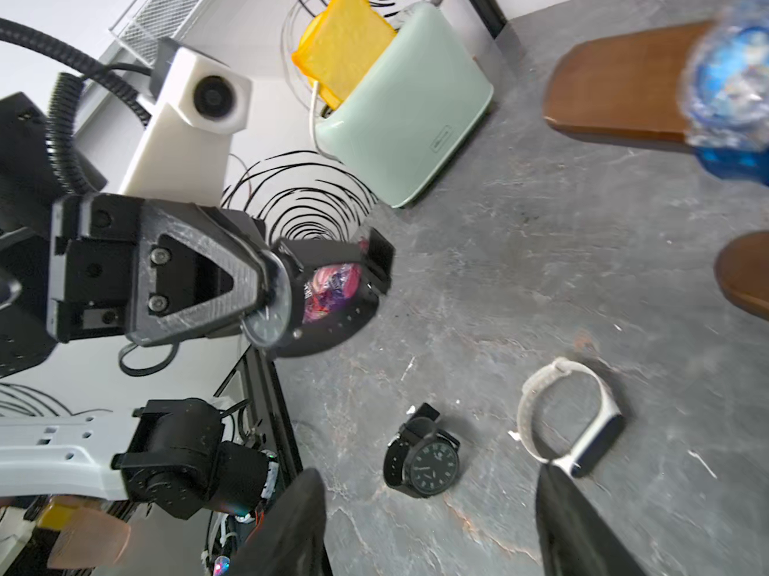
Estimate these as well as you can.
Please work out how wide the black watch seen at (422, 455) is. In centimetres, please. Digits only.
5.9
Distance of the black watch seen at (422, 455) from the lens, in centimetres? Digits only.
29.0
